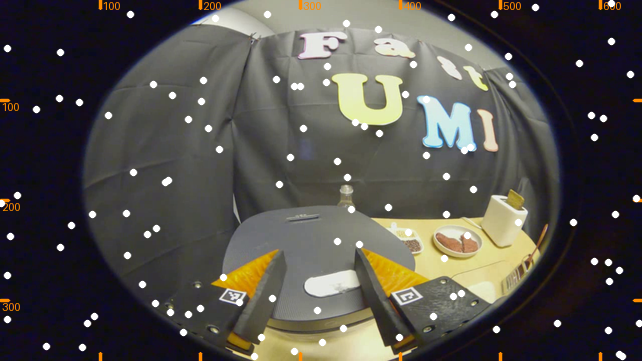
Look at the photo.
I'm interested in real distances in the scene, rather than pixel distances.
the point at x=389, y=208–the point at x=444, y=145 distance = 44.7 cm
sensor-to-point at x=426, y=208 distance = 66.5 cm
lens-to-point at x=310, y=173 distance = 72.9 cm
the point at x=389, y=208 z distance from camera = 70.3 cm
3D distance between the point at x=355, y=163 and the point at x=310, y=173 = 20.9 cm
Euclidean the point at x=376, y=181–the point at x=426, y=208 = 31.8 cm
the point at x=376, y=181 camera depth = 68.4 cm
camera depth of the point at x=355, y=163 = 68.2 cm
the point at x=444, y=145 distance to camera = 58.1 cm
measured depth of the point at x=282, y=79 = 67.1 cm
